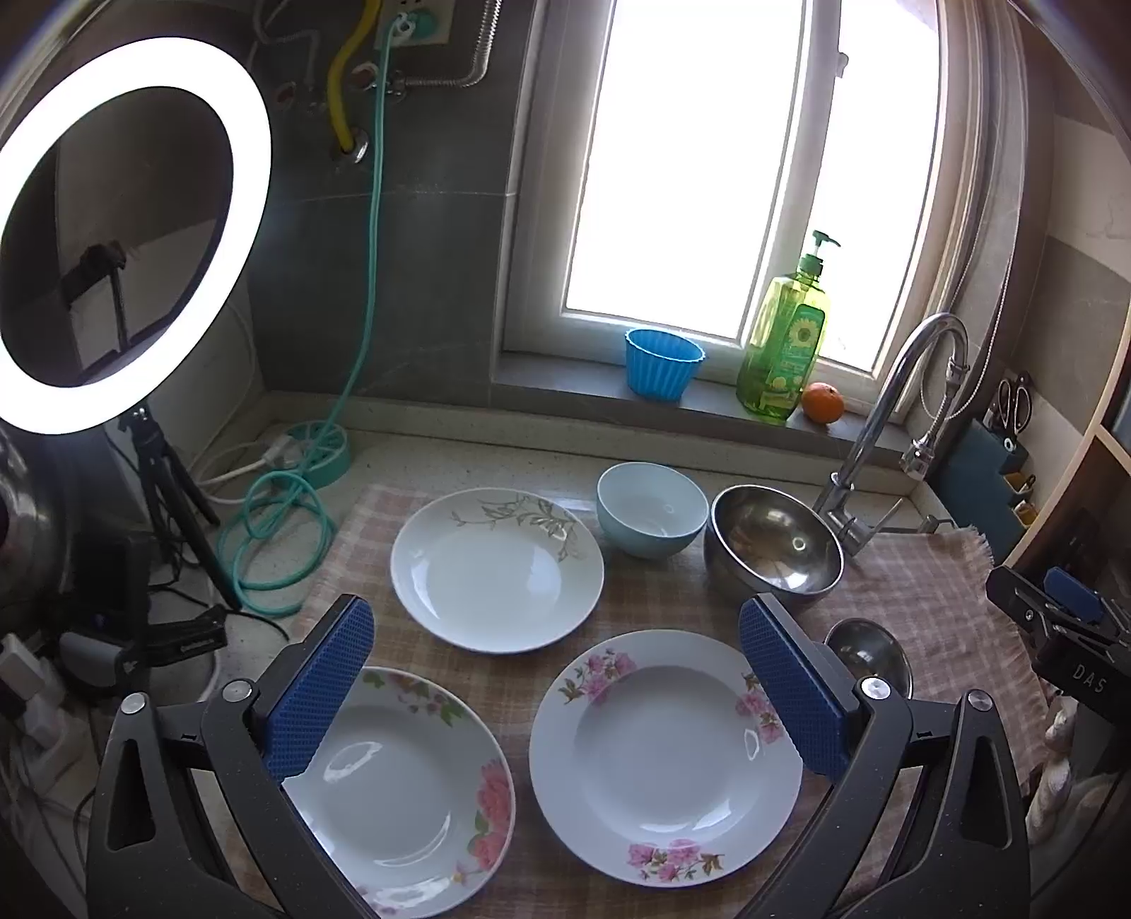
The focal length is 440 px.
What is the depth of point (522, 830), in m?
0.21
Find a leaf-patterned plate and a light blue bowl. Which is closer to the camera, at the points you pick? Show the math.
Leaf-patterned plate: pixel (496, 569), depth ≈ 38.2 cm
Light blue bowl: pixel (661, 362), depth ≈ 52.8 cm
Depths: 38.2 < 52.8
Closer: leaf-patterned plate
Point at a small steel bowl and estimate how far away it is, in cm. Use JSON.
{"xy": [866, 646], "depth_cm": 30.1}
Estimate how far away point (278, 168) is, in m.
0.35
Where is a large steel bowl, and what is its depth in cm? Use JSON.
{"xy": [763, 543], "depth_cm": 39.1}
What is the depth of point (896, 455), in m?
0.60
